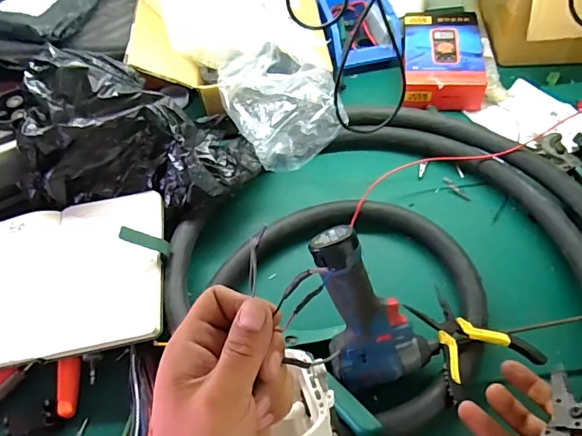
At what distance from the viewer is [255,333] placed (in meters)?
0.244

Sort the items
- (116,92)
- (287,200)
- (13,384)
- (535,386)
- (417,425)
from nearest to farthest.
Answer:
(535,386) < (417,425) < (13,384) < (116,92) < (287,200)

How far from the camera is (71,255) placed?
630 mm

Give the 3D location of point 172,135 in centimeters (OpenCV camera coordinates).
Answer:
(-15.8, -11.0, 61.3)

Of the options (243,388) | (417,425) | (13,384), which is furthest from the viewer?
(13,384)

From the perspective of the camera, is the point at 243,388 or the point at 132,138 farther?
the point at 132,138

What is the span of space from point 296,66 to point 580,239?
44.7 centimetres

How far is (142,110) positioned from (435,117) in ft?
1.404

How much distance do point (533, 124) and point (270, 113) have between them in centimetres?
42.4

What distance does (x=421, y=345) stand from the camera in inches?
20.41

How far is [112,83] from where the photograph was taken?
0.638 metres

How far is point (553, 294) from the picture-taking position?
59.5 cm

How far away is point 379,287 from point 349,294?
187 millimetres

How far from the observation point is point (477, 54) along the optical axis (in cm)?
77.1

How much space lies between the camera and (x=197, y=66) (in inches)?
28.62

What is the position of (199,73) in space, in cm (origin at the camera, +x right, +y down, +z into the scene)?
(-14.5, -23.0, 73.0)

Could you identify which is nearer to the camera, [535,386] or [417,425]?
[535,386]

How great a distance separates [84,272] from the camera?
623mm

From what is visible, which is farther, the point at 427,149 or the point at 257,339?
the point at 427,149

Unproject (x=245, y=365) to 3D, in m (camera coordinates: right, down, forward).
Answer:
(-0.023, 0.075, 0.234)

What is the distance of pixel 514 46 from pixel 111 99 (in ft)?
2.138

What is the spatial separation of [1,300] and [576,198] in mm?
770

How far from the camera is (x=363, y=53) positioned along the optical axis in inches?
32.61
